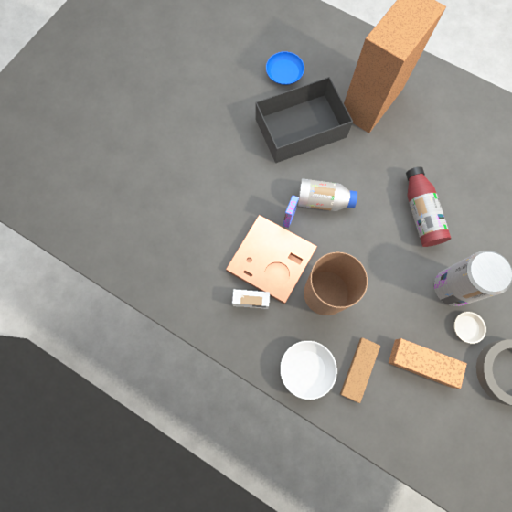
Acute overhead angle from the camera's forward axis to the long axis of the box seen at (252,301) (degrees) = 86
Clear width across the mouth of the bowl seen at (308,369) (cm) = 8.5
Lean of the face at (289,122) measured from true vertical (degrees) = 90
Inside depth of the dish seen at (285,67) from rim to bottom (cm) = 1.2
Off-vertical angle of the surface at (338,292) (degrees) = 90
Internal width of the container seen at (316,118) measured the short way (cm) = 9.8
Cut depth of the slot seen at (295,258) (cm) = 1.3
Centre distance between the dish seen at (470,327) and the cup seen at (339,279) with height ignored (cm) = 24.1
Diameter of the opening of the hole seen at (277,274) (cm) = 4.3
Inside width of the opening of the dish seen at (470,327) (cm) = 4.7
